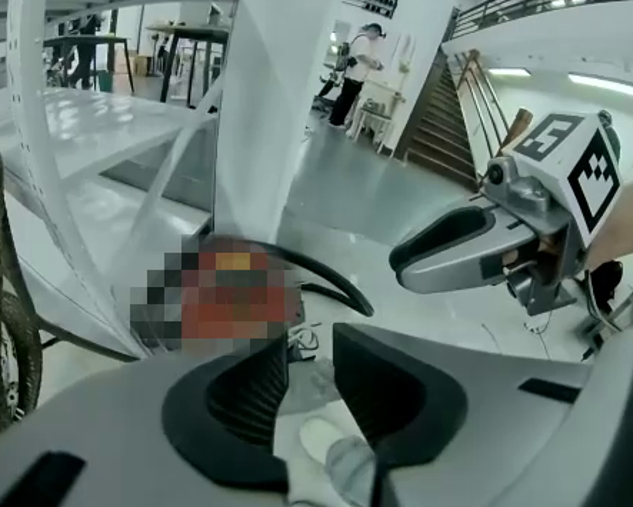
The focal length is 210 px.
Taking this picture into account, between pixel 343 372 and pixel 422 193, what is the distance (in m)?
2.16

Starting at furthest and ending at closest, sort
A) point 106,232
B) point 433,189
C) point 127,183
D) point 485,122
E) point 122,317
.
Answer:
point 485,122
point 433,189
point 127,183
point 106,232
point 122,317

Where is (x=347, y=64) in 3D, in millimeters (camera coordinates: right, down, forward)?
(474, -2599, 2321)

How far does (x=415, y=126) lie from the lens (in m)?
2.14

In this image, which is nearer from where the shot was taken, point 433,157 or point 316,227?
point 316,227

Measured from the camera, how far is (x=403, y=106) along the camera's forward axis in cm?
204.4

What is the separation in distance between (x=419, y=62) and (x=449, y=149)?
1282mm

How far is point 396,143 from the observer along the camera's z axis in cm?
222.5

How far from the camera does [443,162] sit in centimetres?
249.5

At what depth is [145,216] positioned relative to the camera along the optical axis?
1.322 ft

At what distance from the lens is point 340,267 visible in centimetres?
81.4

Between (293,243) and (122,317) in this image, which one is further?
(293,243)

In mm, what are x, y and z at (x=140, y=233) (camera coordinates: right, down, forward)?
(-394, -34, 401)

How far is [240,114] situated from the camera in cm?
46.9

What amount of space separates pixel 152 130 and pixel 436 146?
318.2cm

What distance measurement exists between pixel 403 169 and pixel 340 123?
1.21m

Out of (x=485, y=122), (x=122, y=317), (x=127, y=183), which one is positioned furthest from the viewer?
(x=485, y=122)

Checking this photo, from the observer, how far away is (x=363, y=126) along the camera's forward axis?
7.986 feet

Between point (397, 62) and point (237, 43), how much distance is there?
2.72 m

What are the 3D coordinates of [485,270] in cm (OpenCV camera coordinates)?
(12.1, 1.6, 13.6)

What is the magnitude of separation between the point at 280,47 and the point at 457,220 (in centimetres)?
51.9

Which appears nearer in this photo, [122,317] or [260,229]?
[122,317]

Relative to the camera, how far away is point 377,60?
2.10 meters
